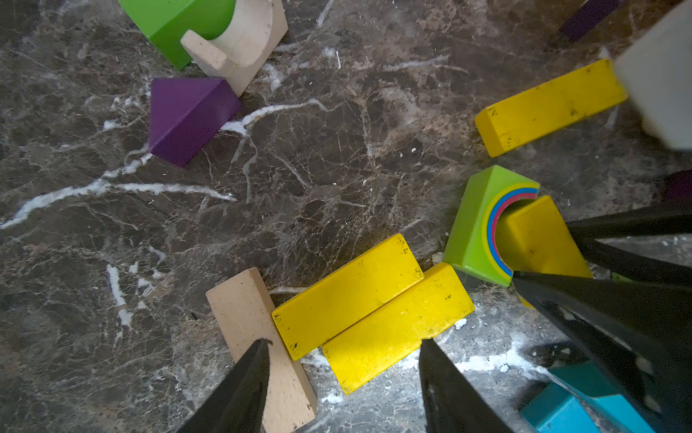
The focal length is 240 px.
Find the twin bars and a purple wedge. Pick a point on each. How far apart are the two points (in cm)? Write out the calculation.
Twin bars: at (349, 297), depth ≈ 14.4 cm
Purple wedge: at (187, 120), depth ≈ 14.1 cm
Gap in the image plane ≈ 13.4 cm
Depth gap = 14.4 − 14.1 = 0.3 cm
Straight-line distance = √(gap in the image plane² + depth gap²) = √(13.4² + 0.3²) = 13.4 cm
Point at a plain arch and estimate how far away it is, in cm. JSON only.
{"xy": [240, 40], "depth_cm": 16.1}
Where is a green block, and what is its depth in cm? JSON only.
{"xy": [175, 26], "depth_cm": 14.6}
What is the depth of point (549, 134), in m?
0.170
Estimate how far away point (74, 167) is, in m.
0.163
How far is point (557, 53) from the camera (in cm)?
17.4
